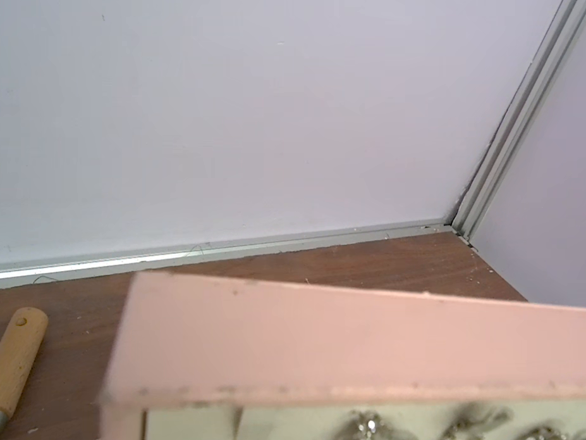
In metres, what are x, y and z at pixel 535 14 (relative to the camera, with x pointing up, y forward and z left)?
(0.238, 0.504, -0.304)

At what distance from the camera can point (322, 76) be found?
0.45 meters

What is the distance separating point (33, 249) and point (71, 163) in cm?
8.8

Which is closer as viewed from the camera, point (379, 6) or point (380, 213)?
point (379, 6)

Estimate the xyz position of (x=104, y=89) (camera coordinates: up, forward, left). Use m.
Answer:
(0.100, 0.380, 0.153)

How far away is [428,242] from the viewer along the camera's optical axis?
23.49 inches

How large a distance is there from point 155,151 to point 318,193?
199 millimetres

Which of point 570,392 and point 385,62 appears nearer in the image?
point 570,392

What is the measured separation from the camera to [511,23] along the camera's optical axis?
0.50 metres

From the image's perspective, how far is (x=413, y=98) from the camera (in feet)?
1.68

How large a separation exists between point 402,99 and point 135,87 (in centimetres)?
29.3

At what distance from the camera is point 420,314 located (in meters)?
0.08

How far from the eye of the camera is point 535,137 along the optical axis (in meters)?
0.57

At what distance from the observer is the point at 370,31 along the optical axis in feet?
1.44

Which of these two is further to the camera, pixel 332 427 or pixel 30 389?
pixel 30 389

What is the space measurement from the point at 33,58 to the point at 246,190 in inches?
8.54

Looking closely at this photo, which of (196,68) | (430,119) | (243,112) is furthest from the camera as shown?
(430,119)

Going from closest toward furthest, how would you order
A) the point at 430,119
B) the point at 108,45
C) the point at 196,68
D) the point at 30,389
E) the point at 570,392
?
the point at 570,392 → the point at 30,389 → the point at 108,45 → the point at 196,68 → the point at 430,119

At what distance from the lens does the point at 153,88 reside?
393 millimetres

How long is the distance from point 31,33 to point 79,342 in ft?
0.72

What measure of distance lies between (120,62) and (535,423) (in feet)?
1.23

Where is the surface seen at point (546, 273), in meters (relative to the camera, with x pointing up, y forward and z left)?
(-0.072, 0.566, -0.365)

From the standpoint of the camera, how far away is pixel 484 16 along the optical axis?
0.48 metres
